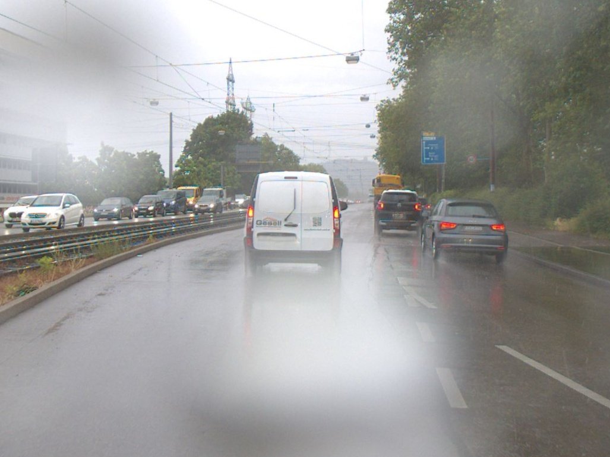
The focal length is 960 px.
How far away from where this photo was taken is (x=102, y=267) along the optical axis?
1682 centimetres

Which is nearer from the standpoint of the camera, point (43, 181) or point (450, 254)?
point (450, 254)

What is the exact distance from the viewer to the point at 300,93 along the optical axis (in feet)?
52.8

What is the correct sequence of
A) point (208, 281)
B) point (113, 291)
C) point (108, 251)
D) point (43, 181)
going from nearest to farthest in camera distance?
point (113, 291), point (208, 281), point (108, 251), point (43, 181)

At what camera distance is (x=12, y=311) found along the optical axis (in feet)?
35.2

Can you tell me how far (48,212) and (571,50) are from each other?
24.0 m

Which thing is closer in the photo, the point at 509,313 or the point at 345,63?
the point at 509,313

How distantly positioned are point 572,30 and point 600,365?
69.9 ft

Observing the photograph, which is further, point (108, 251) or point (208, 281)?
point (108, 251)

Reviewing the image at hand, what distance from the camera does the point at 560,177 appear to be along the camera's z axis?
4267cm

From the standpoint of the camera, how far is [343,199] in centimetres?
1715

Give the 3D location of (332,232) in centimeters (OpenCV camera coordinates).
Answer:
(46, 6, 1629)

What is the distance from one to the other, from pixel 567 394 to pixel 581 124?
2410cm

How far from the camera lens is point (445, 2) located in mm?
53511

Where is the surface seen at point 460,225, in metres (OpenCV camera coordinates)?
(3.45, -0.07, 21.47)

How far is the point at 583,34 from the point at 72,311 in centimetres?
2133

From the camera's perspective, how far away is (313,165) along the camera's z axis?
53.1 ft

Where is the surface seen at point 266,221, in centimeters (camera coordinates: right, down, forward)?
(-66, -13, 1630)

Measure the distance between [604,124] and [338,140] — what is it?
48.5ft

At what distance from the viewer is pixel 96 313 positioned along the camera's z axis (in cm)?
1176

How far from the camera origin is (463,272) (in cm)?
2135

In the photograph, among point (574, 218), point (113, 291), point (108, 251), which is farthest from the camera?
point (574, 218)

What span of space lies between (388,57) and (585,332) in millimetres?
46621
